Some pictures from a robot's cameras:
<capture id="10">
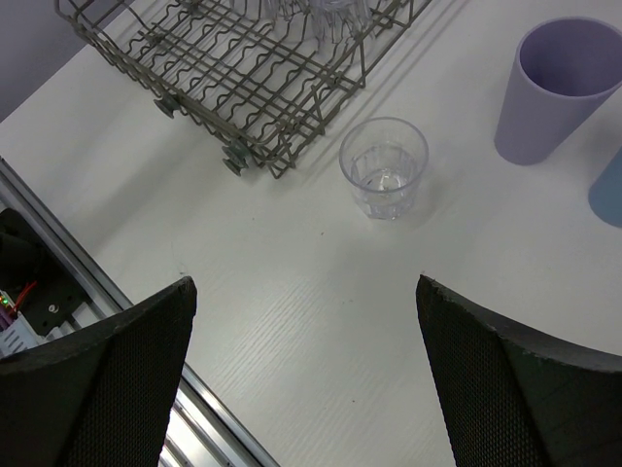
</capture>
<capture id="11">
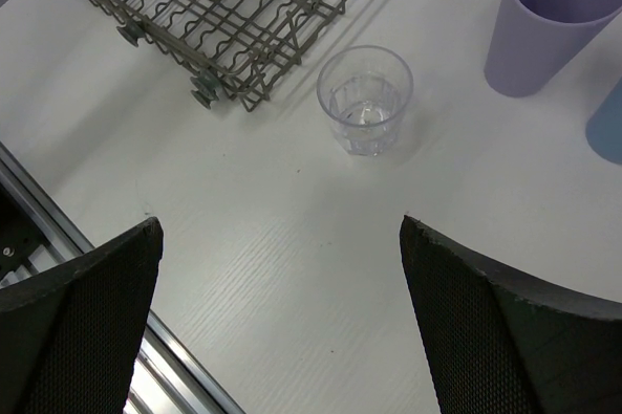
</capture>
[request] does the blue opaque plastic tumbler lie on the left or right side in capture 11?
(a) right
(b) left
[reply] a
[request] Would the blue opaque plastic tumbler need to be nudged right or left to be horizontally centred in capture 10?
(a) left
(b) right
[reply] a
